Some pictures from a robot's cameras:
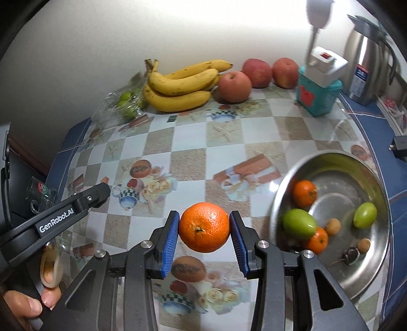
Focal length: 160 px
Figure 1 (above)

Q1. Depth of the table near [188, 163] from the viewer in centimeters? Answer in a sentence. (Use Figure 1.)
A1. Seen from the camera, the table near [188, 163] lies at a depth of 26.7 centimetres.

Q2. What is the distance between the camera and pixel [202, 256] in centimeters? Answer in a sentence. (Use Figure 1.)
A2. As far as I can tell, pixel [202, 256] is 19.5 centimetres from the camera.

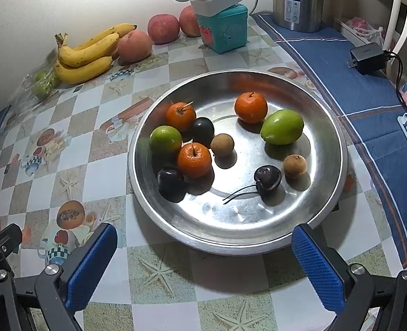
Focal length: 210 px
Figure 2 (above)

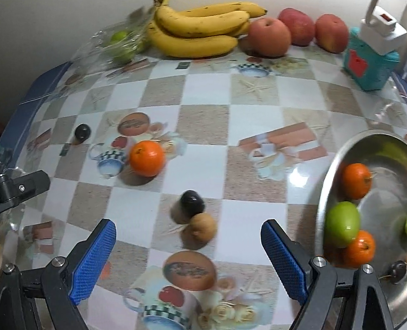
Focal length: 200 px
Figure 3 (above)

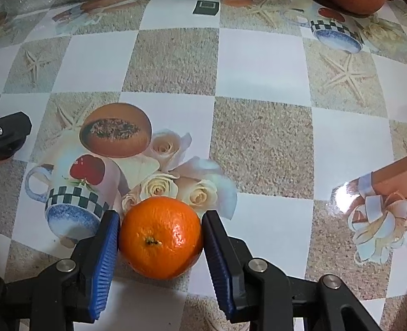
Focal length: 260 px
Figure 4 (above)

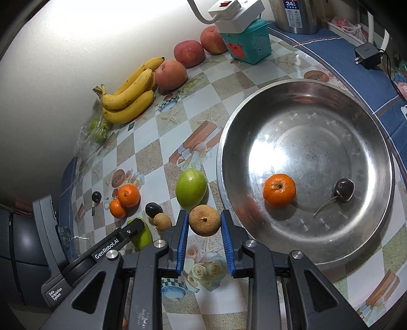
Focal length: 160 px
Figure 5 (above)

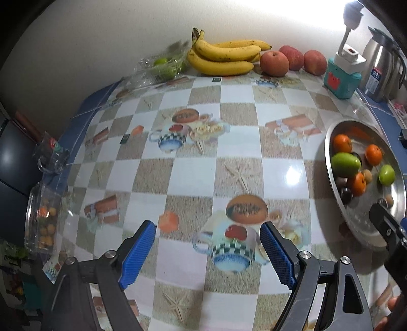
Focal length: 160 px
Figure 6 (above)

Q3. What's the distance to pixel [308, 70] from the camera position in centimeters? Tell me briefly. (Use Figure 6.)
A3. Along the camera's viewing axis, pixel [308, 70] is 28.4 centimetres out.

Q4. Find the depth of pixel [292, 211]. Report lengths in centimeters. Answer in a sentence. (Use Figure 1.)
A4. From where the picture was taken, pixel [292, 211] is about 16.7 centimetres away.

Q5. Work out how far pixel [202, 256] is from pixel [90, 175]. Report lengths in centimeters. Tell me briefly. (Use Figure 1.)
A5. distance from pixel [202, 256] to pixel [90, 175] is roughly 33.8 centimetres

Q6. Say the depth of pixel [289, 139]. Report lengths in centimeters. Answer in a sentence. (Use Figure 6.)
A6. The distance from the camera to pixel [289, 139] comes out to 21.8 centimetres.

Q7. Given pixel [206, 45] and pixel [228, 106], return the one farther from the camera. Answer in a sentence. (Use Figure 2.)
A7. Between pixel [206, 45] and pixel [228, 106], the one lying at greater depth is pixel [206, 45].

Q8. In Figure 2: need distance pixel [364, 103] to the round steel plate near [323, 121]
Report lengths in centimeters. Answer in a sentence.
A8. The 3D distance between pixel [364, 103] and the round steel plate near [323, 121] comes to 12.8 centimetres.

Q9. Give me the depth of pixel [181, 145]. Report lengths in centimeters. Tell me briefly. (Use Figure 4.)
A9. The distance from the camera to pixel [181, 145] is 15.8 centimetres.

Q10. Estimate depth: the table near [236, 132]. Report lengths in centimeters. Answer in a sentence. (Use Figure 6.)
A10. The distance from the camera to the table near [236, 132] comes out to 24.1 centimetres.

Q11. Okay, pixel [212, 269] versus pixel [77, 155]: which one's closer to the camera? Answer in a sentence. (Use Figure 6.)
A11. When pixel [212, 269] and pixel [77, 155] are compared by distance to the camera, the closer is pixel [212, 269].

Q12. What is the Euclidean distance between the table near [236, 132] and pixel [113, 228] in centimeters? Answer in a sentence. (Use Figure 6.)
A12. The estimated distance from pixel [113, 228] to the table near [236, 132] is 25.3 centimetres.

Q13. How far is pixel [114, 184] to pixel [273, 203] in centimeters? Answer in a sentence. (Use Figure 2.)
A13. Measured point to point, pixel [114, 184] and pixel [273, 203] are 18.5 centimetres apart.

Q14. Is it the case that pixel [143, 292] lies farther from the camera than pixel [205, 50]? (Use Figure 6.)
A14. no

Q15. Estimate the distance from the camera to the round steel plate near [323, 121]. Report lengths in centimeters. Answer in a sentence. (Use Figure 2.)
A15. The round steel plate near [323, 121] is at a depth of 21.1 centimetres.

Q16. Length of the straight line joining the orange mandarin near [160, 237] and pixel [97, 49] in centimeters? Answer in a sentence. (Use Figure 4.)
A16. The distance from the orange mandarin near [160, 237] to pixel [97, 49] is 16.7 centimetres.

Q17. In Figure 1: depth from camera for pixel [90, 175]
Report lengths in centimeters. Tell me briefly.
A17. Measured from the camera, pixel [90, 175] is 32.8 centimetres away.

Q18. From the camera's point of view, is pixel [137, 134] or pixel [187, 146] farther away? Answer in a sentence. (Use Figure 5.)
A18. Seen from the camera, of pixel [187, 146] and pixel [137, 134] the further one is pixel [137, 134].

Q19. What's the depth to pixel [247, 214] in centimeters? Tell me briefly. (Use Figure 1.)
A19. Pixel [247, 214] appears at a camera distance of 20.7 centimetres.

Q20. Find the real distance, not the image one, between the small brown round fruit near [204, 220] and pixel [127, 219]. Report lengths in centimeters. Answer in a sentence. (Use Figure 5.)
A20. The actual distance between the small brown round fruit near [204, 220] and pixel [127, 219] is close to 21.6 centimetres.

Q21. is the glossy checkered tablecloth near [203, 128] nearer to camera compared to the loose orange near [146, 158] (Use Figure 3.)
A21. no

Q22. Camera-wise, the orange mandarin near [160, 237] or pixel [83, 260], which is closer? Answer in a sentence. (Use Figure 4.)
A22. When the orange mandarin near [160, 237] and pixel [83, 260] are compared by distance to the camera, the closer is pixel [83, 260].

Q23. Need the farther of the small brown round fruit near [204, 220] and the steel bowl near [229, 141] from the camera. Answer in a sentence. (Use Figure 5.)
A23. Looking at the small brown round fruit near [204, 220] and the steel bowl near [229, 141], the one further back is the steel bowl.

